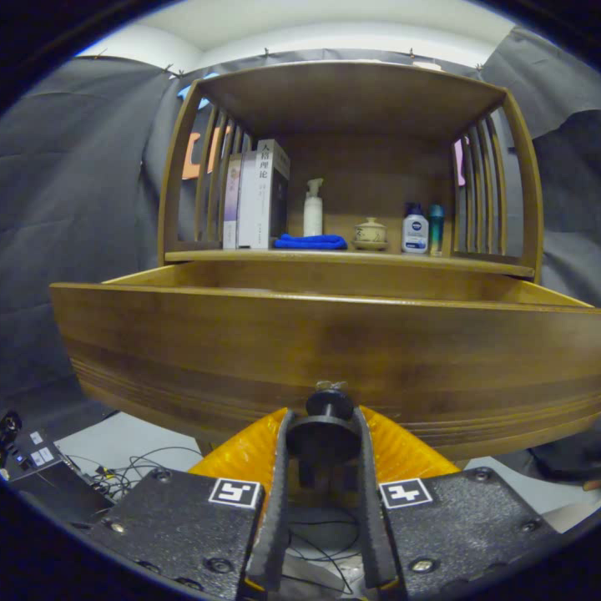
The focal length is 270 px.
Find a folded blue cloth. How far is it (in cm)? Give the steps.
Position in the image: (310, 242)
Edges: (275, 241), (346, 243)
Apparent size = √((346 − 275)² + (243 − 241)²) = 71 px
Physical size ≈ 14.5 cm
Depth = focal length × physical size / apparent size = 270 × 14.5 / 71 = 55.1 cm
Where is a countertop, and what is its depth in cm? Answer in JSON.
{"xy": [255, 255], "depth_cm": 33.5}
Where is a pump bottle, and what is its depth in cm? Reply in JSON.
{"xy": [313, 209], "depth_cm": 60.3}
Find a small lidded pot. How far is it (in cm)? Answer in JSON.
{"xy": [370, 234], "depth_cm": 58.4}
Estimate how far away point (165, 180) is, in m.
0.308
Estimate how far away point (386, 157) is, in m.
0.602
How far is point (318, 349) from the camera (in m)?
0.141
